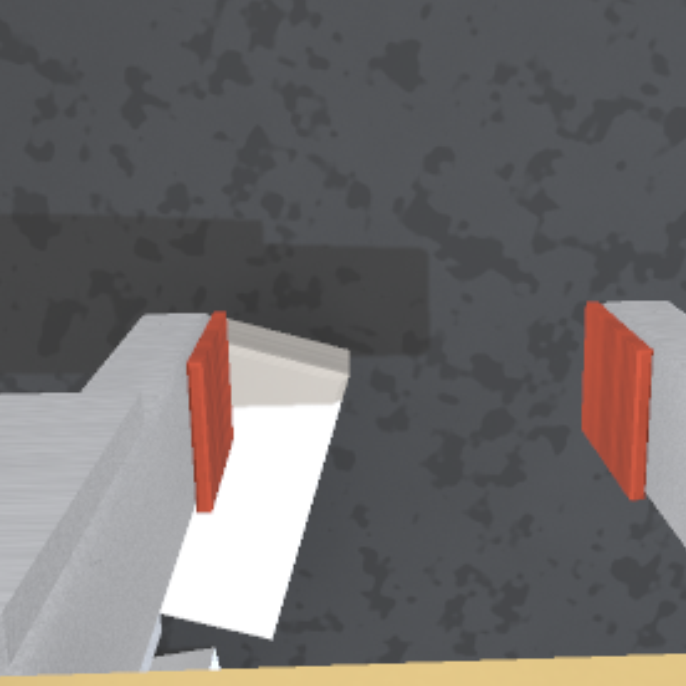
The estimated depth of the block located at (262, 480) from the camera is 15 centimeters.
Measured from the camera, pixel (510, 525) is 17 centimeters away.
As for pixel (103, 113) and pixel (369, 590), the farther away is pixel (369, 590).
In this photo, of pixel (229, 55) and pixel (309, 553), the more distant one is pixel (309, 553).
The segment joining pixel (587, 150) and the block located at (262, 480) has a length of 9 centimeters.
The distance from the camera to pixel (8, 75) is 14 centimeters.
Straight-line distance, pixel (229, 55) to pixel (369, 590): 12 centimeters.
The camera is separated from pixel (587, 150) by 15 centimeters.
